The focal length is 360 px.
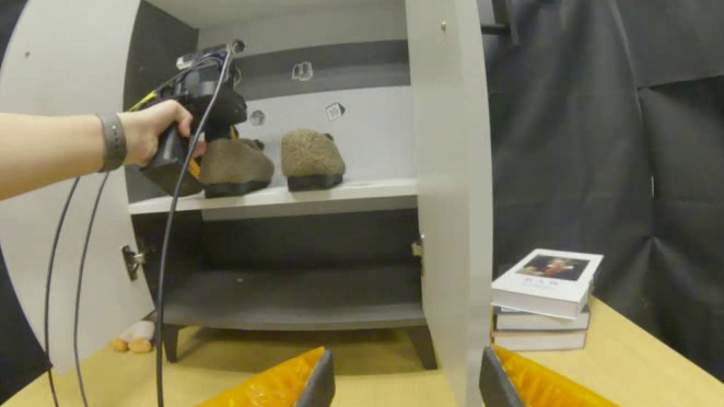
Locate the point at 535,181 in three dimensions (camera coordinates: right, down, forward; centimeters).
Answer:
(51.1, -8.0, 94.4)

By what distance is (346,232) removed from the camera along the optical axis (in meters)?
0.702

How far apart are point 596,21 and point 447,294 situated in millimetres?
1149

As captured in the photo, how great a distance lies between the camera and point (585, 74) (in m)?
0.849

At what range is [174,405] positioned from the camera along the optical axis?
0.382m

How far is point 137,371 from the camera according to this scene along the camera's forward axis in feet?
1.512

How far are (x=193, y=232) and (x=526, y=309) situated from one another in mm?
682

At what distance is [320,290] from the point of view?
55.0 centimetres

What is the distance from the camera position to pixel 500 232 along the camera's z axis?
3.225 feet

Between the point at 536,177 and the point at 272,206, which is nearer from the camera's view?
the point at 272,206

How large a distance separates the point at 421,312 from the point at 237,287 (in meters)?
0.337

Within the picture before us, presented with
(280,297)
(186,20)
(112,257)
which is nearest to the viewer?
(112,257)

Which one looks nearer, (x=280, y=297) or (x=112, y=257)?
(x=112, y=257)

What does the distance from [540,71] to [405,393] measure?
1.008 metres

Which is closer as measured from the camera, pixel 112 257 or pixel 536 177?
pixel 112 257

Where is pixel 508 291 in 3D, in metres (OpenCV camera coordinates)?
(0.258, 0.178, 0.566)

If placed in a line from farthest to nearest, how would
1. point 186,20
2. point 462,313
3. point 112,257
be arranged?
1. point 186,20
2. point 112,257
3. point 462,313

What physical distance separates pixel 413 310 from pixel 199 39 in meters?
0.822

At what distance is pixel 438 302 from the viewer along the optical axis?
0.326 m

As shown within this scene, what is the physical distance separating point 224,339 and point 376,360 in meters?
0.304

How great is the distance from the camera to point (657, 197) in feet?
2.605

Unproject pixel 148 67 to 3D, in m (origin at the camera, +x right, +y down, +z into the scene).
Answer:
(-0.417, -0.295, 0.527)

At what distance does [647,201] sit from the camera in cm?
83.6
